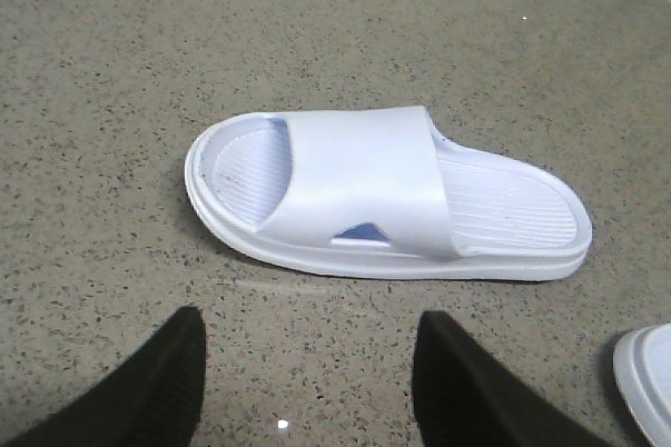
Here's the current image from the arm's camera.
* **fingertips → the slipper at pixel [365, 194]:** 6.0in
